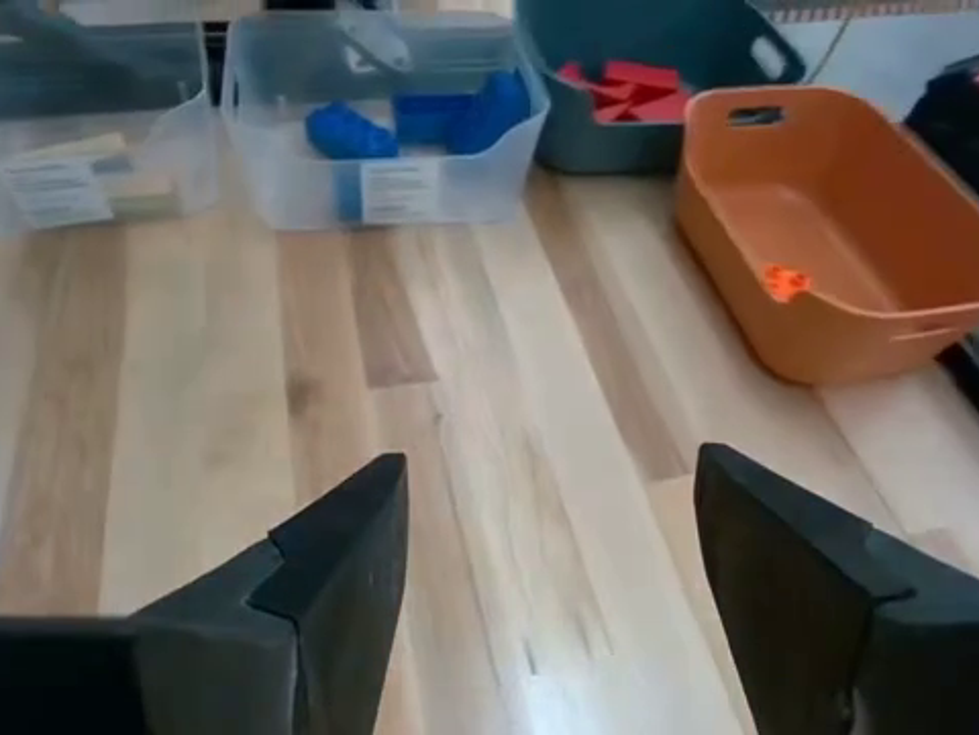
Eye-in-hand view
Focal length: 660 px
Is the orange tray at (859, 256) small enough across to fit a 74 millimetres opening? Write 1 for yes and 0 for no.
0
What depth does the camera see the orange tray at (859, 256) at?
18.4 inches
